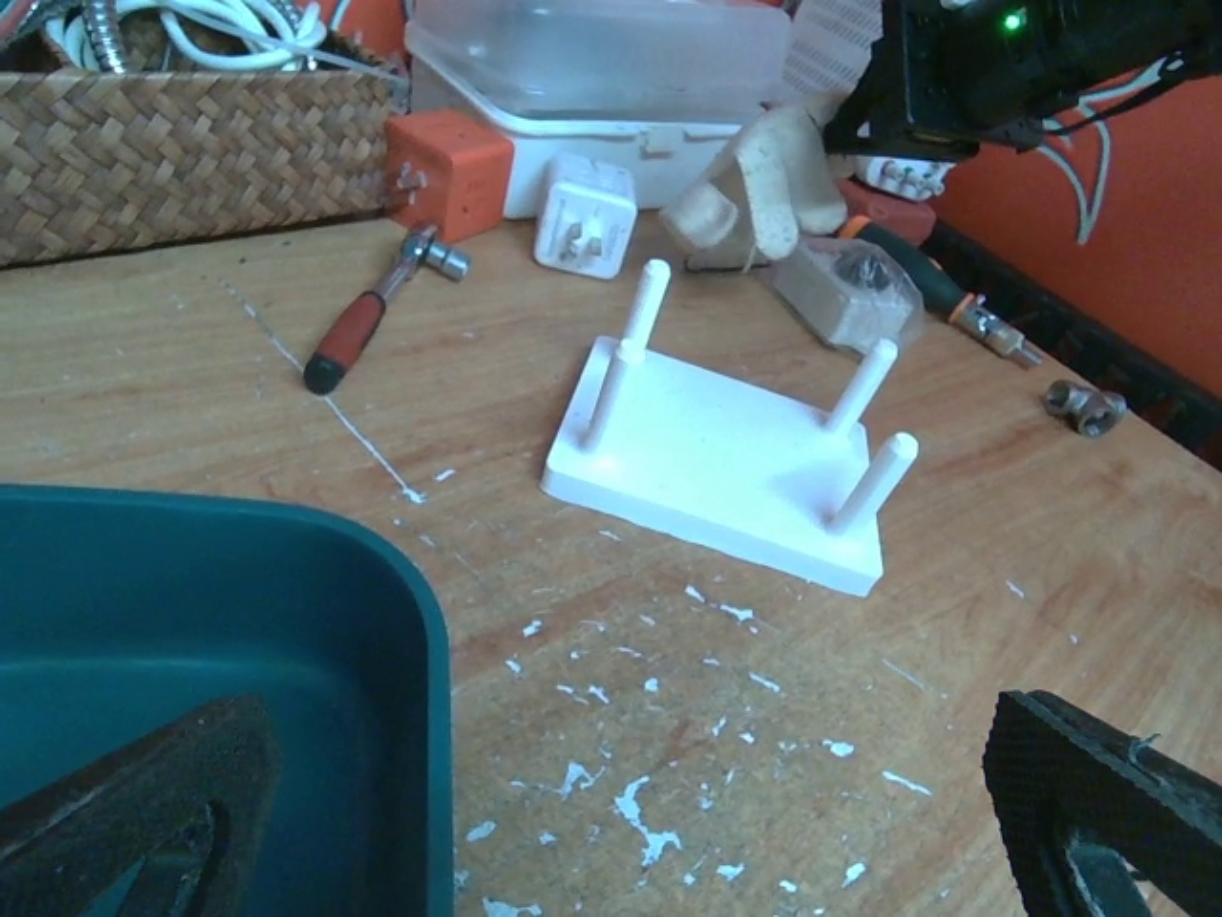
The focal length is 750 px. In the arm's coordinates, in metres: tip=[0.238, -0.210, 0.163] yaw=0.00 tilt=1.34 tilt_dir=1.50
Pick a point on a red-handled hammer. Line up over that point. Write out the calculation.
Red-handled hammer: at (363, 316)
Spot straight below the gripper: below the image
Offset right in the image ≈ -0.103 m
Offset up in the image ≈ 0.274 m
Image right, in the arm's axes = (cos(yaw), sin(yaw)) = (cos(0.00), sin(0.00)) = (1.000, 0.000)
Image up, in the arm's axes = (-sin(yaw), cos(yaw)) = (0.000, 1.000)
Move = offset right · image right + offset up · image up = -0.103 · (1.000, 0.000) + 0.274 · (0.000, 1.000) = (-0.103, 0.274) m
Target = tip + move = (0.238, -0.210) + (-0.103, 0.274) = (0.135, 0.064) m
Length of the move = √((-0.103)² + 0.274²) = 0.293 m
Lined up before the move (within 0.02 m)? 0.293 ≥ 0.02, so no
